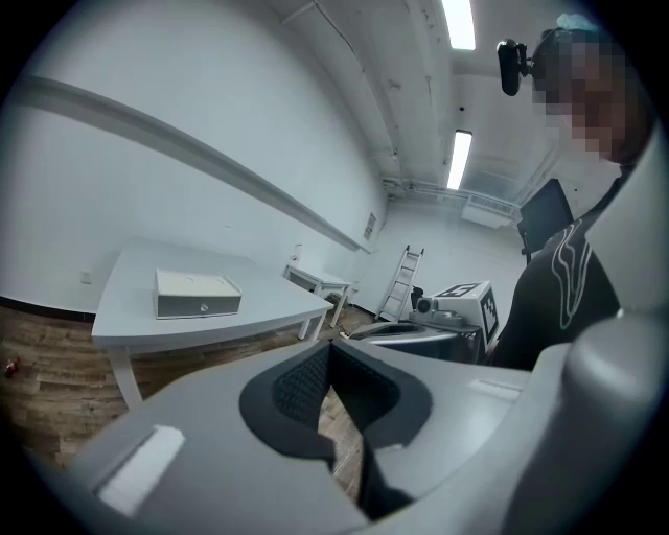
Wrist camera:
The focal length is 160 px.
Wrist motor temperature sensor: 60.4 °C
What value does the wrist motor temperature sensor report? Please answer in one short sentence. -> The wrist motor temperature sensor reports 60.4 °C.
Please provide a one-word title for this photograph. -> Workspace
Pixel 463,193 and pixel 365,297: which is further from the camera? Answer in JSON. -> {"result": "pixel 365,297"}
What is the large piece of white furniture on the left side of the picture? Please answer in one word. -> Table
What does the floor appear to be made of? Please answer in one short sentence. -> The floor appears to be made of wood or a wood-effect material.
